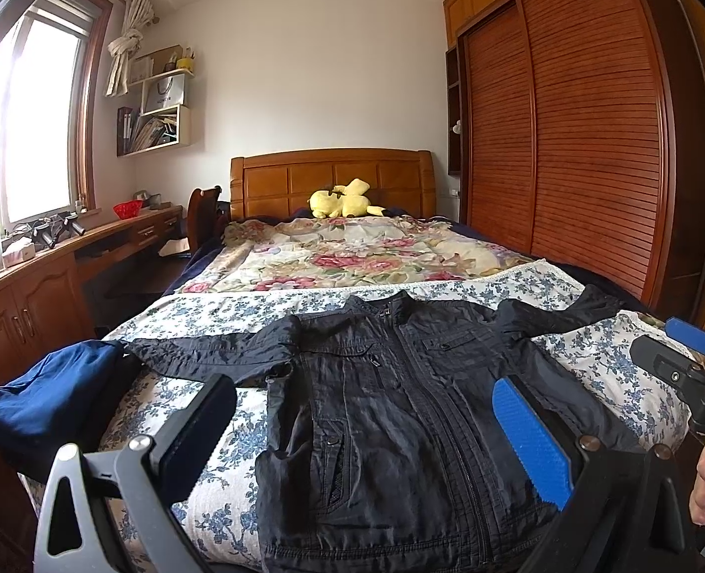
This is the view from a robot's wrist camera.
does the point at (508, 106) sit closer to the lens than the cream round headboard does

I can't spot any cream round headboard.

Find a wooden headboard. Give the pixel, then the depth in cm.

(329, 176), 199 cm

Point to the bed, then give the depth in cm.

(617, 355), 43 cm

The point at (298, 405) is how far from the camera? No need to be exact. Answer in a sentence.

Seen from the camera, the point at (298, 405) lies at a depth of 43 cm.

